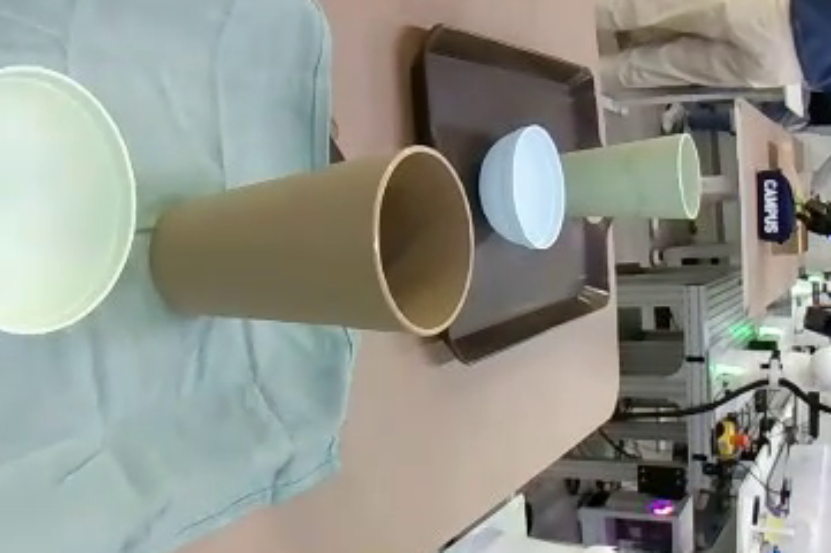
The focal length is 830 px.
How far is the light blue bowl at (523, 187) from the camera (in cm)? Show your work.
True size ≈ 11.0 cm
Edges: (522, 130), (522, 245)
Size in the image = 245 - 130 = 115 px
Distance from the camera = focal length × true size / size in the image = 830 × 11.0 / 115 = 79.4 cm
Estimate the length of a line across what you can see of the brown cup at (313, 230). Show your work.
True size ≈ 7.2 cm
Edges: (305, 320), (319, 171)
Size in the image = √((319 - 305)² + (320 - 171)²) = 150 px
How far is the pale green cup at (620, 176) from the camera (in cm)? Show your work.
True size ≈ 13.7 cm
Edges: (565, 176), (698, 176)
Size in the image = 698 - 565 = 133 px
Distance from the camera = focal length × true size / size in the image = 830 × 13.7 / 133 = 85.5 cm
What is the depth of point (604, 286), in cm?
107.2
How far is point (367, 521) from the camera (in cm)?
72.4
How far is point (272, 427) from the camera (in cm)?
56.3
